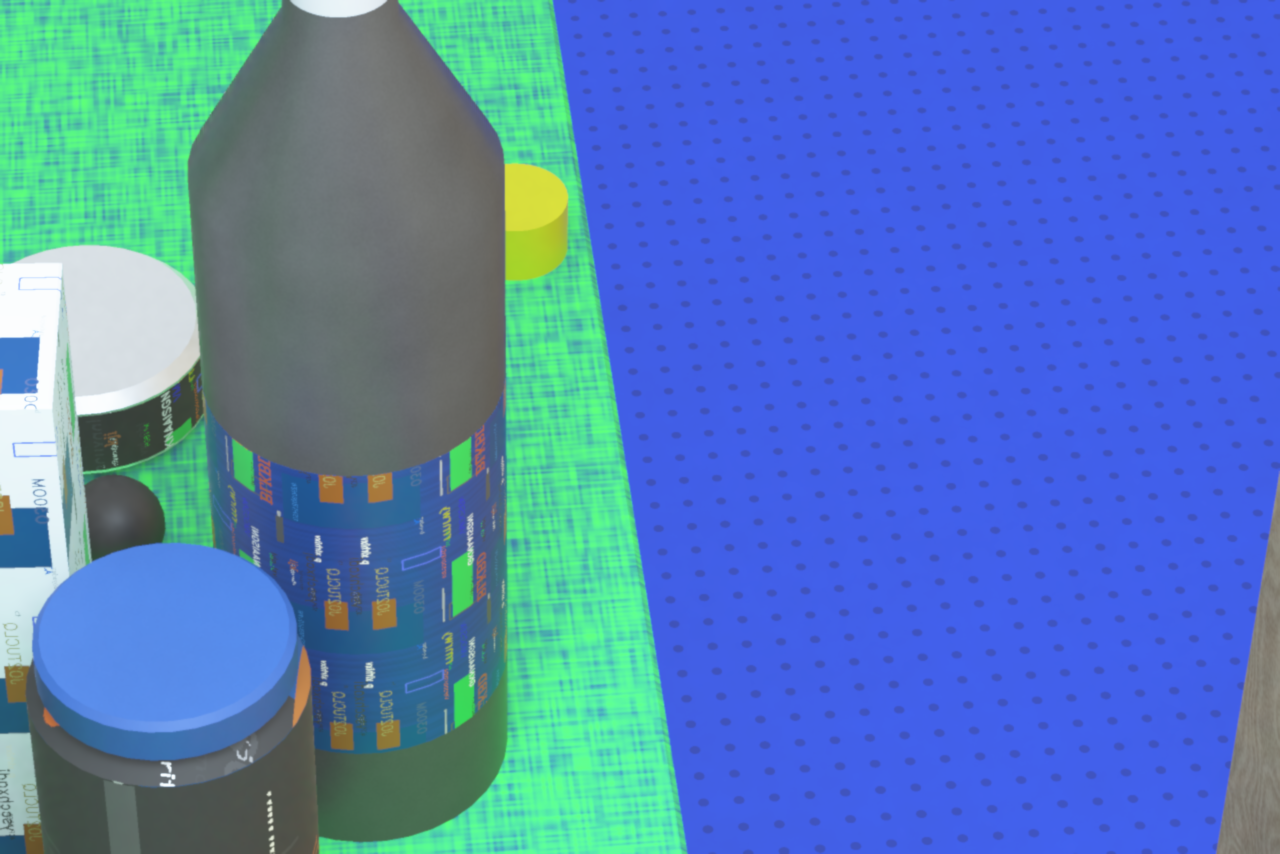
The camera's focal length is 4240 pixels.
What's the straight distance from the surface at (x=384, y=559) over to the jar seen at (x=172, y=709)? Answer in m.
0.11m
Compare the jar seen at (x=172, y=709) with the surface at (x=881, y=639): which one is closer to the camera?
the jar seen at (x=172, y=709)
Can you tell how far the surface at (x=384, y=559) is from the camera? Answer in m.
1.22m
